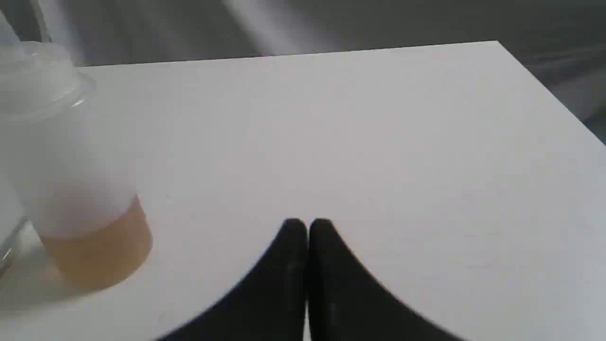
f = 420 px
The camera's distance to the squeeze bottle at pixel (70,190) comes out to 28 cm.
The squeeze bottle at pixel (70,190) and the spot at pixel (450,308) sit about 27 cm from each other.
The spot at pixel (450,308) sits 30 cm from the camera.
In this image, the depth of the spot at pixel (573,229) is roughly 36 cm.
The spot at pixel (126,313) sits 30 cm from the camera.
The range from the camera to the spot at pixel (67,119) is 26 cm.
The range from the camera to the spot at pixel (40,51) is 25 cm.
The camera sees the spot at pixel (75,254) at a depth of 30 cm.
